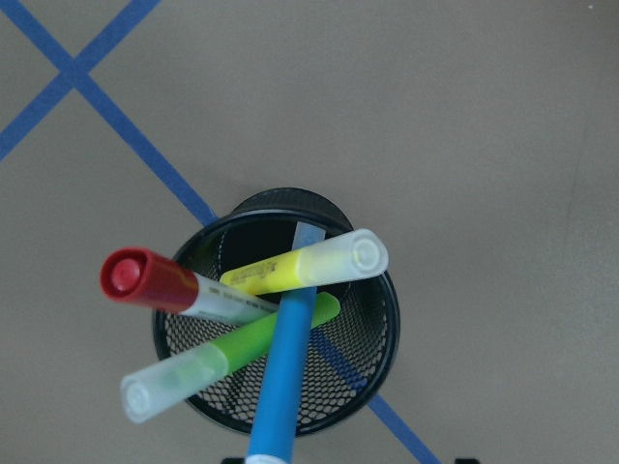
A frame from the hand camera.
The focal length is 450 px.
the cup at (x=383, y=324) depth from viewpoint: 17.1 cm
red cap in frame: 1
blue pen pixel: (x=283, y=377)
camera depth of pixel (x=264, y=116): 24.0 cm
